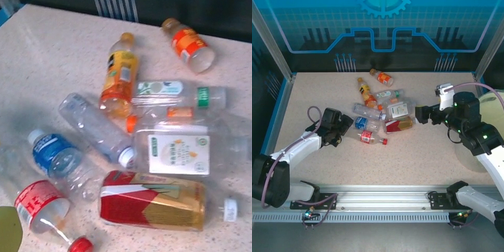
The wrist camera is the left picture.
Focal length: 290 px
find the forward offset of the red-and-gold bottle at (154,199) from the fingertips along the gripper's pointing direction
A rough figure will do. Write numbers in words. Twenty-two centimetres.
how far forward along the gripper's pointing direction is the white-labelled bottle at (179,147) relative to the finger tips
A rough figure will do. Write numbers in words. Twenty-eight centimetres.
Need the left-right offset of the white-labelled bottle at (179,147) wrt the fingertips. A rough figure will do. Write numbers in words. Right by three centimetres.
